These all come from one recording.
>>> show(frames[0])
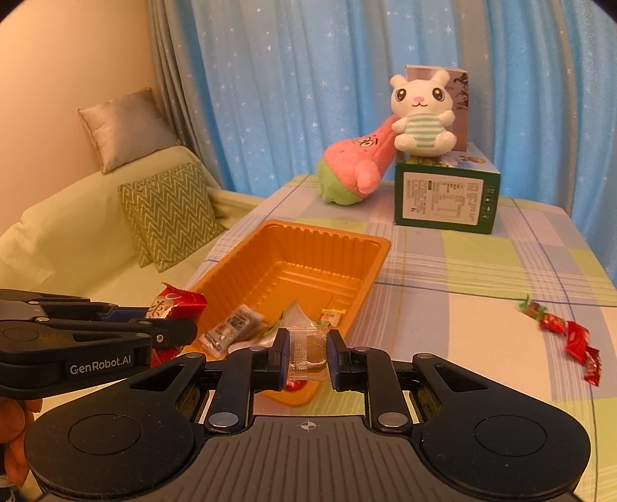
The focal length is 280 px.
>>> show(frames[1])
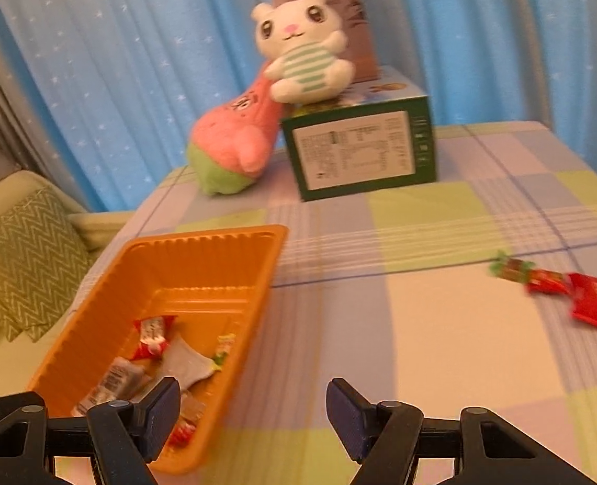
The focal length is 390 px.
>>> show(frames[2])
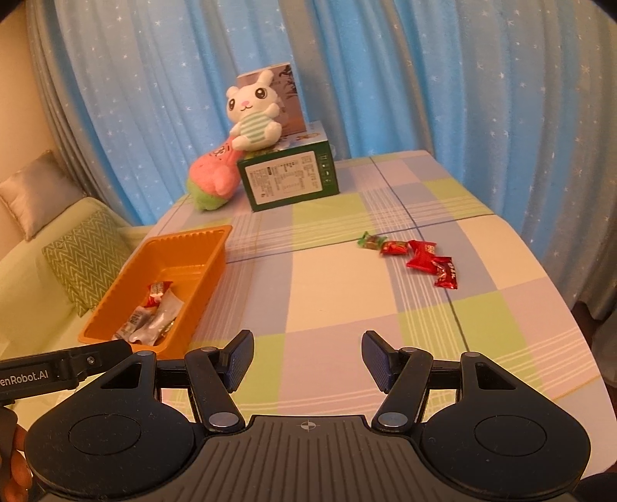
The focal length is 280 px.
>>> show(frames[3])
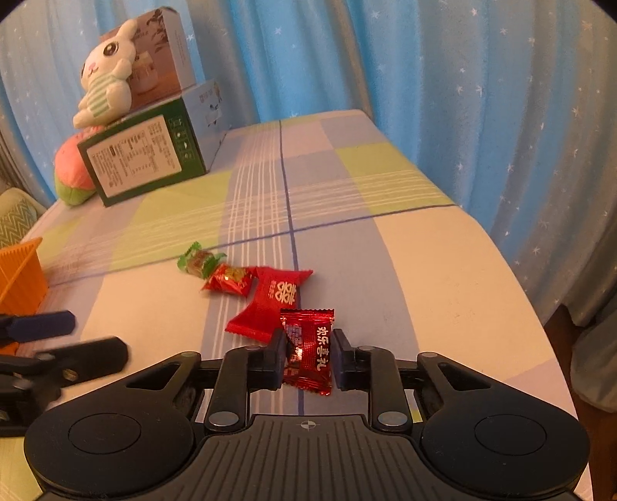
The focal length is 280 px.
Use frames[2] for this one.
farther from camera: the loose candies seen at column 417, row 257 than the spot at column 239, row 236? No.
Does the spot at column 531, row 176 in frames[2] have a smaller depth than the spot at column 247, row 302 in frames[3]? No.
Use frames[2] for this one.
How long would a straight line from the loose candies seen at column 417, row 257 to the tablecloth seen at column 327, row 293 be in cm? 14.3 cm.
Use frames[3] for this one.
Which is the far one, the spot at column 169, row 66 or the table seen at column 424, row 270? The spot at column 169, row 66.
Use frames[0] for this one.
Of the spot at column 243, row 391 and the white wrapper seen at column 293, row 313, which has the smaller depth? The spot at column 243, row 391.
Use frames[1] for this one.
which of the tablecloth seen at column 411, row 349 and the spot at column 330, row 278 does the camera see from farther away The spot at column 330, row 278.
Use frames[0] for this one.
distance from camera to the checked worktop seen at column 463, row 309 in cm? 36.3 cm.
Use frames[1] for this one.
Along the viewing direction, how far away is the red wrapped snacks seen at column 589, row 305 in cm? 29.2 cm.
